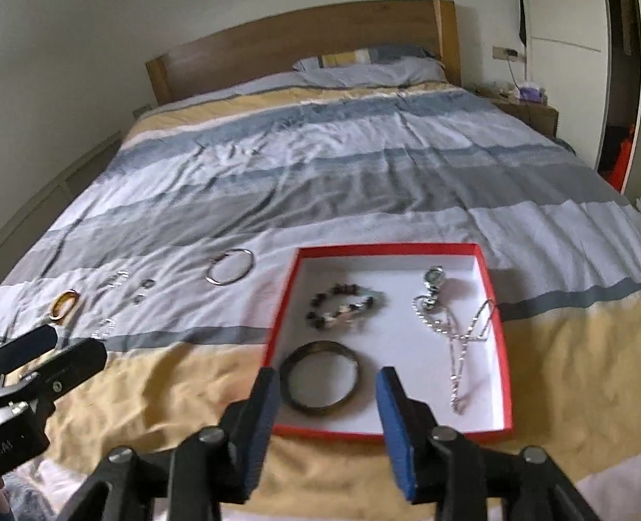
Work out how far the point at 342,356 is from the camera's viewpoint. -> 284 millimetres
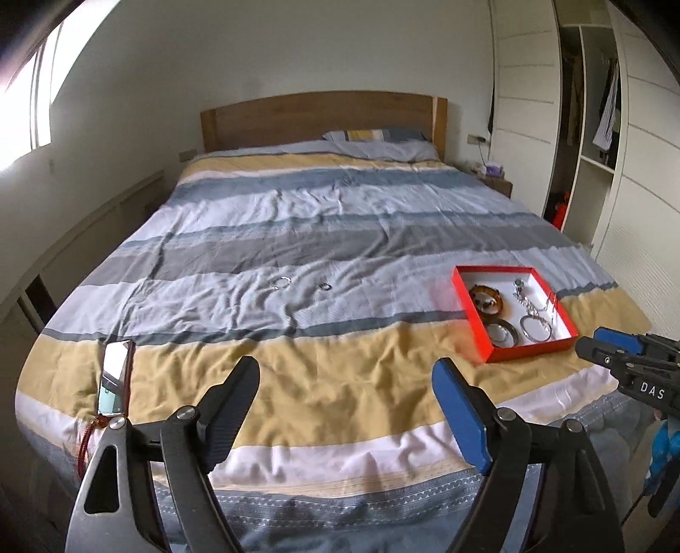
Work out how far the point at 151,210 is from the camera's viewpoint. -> 1539 millimetres
